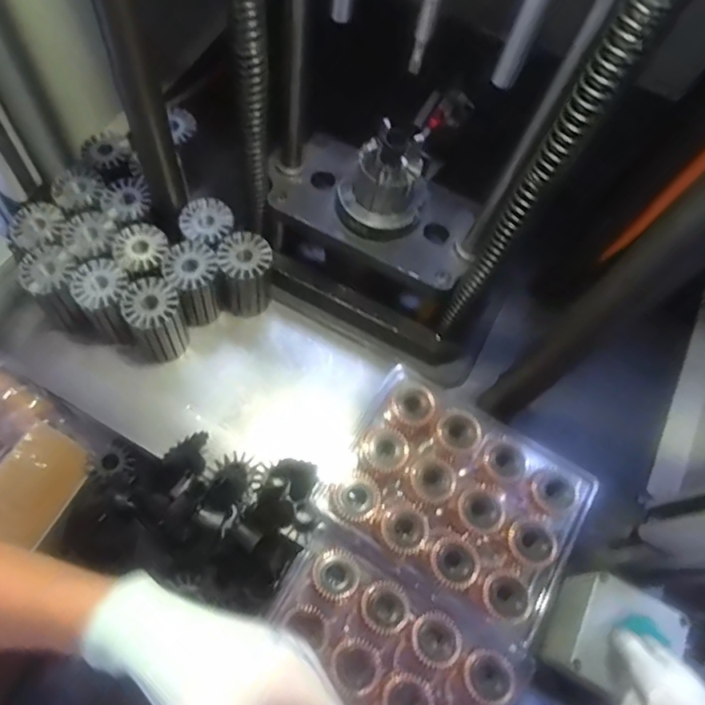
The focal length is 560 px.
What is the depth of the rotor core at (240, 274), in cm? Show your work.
Endpoints: (245, 231), (245, 318)
Real span ≈ 9.0 cm
Span in pixels = 318 - 231 = 87 px
Depth = focal length × real span / span in pixels = 560 × 9.0 / 87 = 57.9 cm
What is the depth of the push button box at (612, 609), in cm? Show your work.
Endpoints: (558, 590), (684, 653)
Real span ≈ 11.3 cm
Span in pixels = √((684 - 558)² + (653 - 590)²) = 141 px
Depth = focal length × real span / span in pixels = 560 × 11.3 / 141 = 44.9 cm
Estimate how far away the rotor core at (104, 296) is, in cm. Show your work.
Endpoints: (109, 257), (109, 342)
Real span ≈ 8.5 cm
Span in pixels = 342 - 257 = 85 px
Depth = focal length × real span / span in pixels = 560 × 8.5 / 85 = 56.0 cm
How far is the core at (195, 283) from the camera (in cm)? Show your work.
Endpoints: (187, 240), (192, 327)
Real span ≈ 8.9 cm
Span in pixels = √((192 - 187)² + (327 - 240)²) = 87 px
Depth = focal length × real span / span in pixels = 560 × 8.9 / 87 = 57.3 cm
